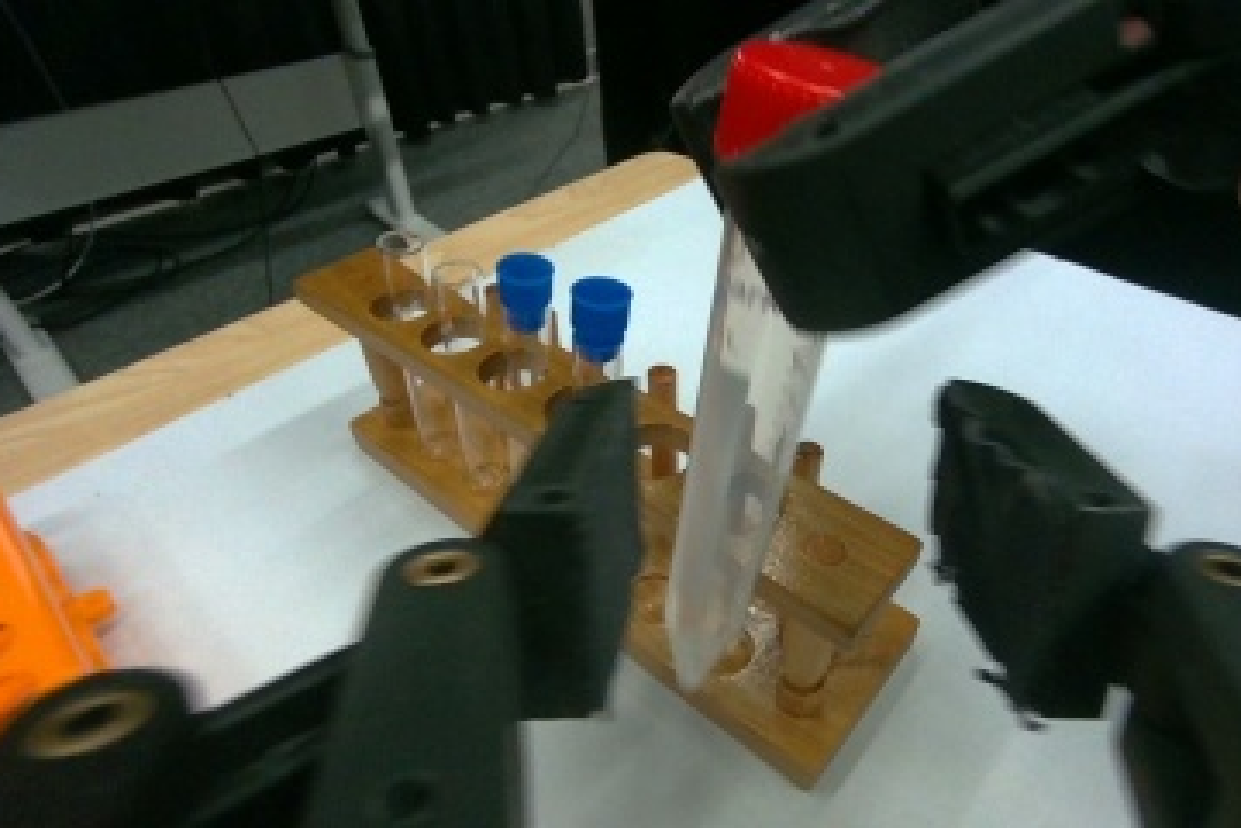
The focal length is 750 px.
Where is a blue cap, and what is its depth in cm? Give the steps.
Position in the image: (601, 294)
Opposite edges: (603, 277), (603, 360)
Span in pixels = 360 - 277 = 83 px
True span ≈ 2.2 cm
Depth = focal length × true span / span in pixels = 750 × 2.2 / 83 = 19.9 cm
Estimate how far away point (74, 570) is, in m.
0.280
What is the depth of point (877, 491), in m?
0.318
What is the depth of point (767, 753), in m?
0.226
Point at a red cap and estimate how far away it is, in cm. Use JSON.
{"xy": [787, 77], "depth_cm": 7.7}
